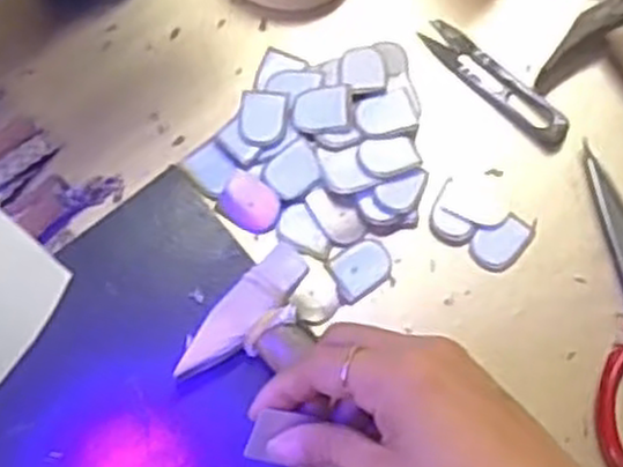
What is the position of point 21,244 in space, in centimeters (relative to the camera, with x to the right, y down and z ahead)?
(-6.8, 0.3, 20.5)

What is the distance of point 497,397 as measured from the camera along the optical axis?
331 mm

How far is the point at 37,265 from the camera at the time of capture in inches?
8.17

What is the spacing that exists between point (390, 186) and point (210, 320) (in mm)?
121

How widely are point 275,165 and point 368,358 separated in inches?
6.72

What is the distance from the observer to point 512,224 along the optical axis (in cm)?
48.0

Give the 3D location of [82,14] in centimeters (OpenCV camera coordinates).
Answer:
(-13.5, -12.9, 52.1)

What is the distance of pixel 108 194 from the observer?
1.588 ft

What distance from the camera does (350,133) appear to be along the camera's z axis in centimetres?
48.2

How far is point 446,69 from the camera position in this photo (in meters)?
0.51

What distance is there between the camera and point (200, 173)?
0.48 meters

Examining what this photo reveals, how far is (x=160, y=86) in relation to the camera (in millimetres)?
505

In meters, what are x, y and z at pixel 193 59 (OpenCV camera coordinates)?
(-0.068, -0.100, 0.509)

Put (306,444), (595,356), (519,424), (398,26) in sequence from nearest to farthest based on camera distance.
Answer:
(519,424), (306,444), (595,356), (398,26)

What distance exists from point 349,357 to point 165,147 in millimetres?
204

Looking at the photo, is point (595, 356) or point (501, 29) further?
point (501, 29)

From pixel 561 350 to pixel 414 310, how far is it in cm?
7.8

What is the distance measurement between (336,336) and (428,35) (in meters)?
0.22

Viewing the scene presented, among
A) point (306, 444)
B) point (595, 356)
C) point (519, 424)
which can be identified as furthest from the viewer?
point (595, 356)

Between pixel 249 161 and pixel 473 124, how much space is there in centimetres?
12.6

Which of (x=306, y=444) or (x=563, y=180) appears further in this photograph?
(x=563, y=180)

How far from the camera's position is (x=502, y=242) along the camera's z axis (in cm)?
47.8

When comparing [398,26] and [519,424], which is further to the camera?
[398,26]
